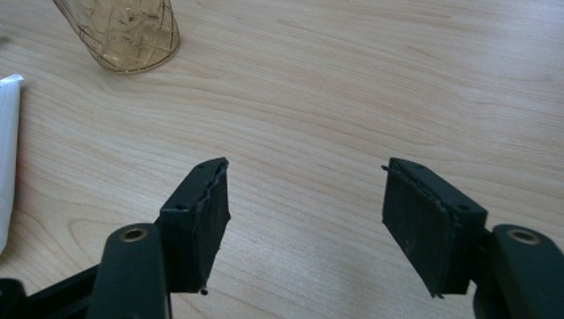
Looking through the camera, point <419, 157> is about 6.7 inches away.
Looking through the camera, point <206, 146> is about 7.2 inches away.
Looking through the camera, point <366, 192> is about 6.3 inches away.
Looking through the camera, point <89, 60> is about 9.5 inches away.
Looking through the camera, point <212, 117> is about 7.8 inches away.
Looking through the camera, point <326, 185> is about 6.4 inches away.
